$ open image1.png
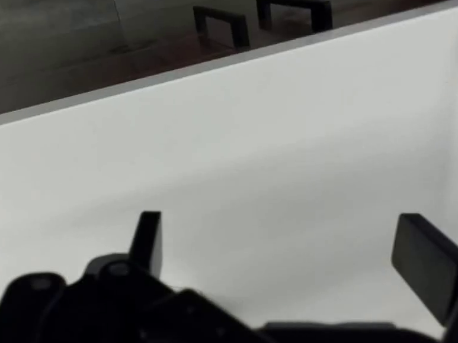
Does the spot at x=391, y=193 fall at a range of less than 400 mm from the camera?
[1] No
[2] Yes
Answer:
1
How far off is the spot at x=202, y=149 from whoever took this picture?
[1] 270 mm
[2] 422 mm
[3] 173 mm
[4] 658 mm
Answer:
2
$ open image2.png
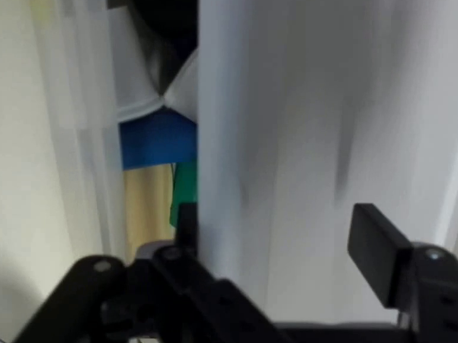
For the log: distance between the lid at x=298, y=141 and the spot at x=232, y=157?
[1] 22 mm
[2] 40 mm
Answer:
2
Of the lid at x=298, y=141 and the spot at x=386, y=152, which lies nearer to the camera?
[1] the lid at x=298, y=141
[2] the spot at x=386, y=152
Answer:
1
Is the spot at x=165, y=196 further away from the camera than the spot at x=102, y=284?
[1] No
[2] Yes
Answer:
2
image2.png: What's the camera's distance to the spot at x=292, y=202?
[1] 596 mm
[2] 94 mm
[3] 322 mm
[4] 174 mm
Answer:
4
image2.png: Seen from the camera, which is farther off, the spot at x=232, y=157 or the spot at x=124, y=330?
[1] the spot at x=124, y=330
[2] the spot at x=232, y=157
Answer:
2
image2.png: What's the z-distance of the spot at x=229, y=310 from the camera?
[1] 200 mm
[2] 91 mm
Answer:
2
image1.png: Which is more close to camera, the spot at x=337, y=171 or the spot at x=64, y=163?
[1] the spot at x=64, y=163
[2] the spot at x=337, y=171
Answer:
1
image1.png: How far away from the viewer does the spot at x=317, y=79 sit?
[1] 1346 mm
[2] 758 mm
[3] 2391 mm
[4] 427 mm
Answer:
4
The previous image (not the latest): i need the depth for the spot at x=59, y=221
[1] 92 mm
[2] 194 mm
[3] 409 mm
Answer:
3
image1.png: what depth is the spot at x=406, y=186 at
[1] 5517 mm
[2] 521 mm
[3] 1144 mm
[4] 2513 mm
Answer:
2
